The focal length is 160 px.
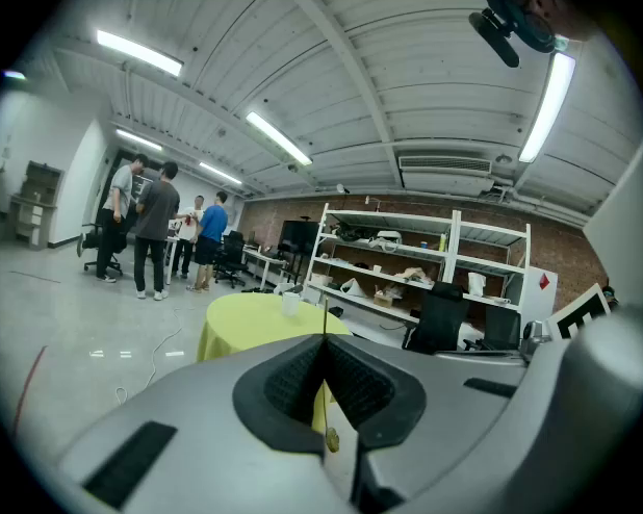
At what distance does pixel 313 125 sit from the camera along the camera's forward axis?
221.5cm

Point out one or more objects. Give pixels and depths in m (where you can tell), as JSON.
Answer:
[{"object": "white shelf rack", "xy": [407, 270], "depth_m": 2.185}, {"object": "spoon", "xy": [331, 440]}]

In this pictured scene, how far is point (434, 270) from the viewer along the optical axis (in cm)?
238.6

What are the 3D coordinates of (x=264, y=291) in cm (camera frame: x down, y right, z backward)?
(77.2, -125.5, -334.2)

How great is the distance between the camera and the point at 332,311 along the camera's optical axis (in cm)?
251.3

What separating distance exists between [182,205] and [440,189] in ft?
24.101

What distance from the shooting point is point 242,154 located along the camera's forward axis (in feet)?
11.351

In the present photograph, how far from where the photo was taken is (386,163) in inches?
107.93

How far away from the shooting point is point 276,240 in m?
4.921

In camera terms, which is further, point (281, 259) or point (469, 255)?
point (281, 259)

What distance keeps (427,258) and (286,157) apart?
3592 mm

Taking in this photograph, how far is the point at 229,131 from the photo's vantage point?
2.552 meters

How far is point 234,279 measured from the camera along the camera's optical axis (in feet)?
12.063

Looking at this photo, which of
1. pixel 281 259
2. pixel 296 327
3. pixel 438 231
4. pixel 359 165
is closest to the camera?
pixel 296 327

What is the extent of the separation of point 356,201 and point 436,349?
3256mm

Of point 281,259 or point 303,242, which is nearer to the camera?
point 303,242

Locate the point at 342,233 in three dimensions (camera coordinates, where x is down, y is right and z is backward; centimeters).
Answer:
(-40.2, 36.4, -266.3)

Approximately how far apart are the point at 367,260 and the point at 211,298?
302.4 centimetres
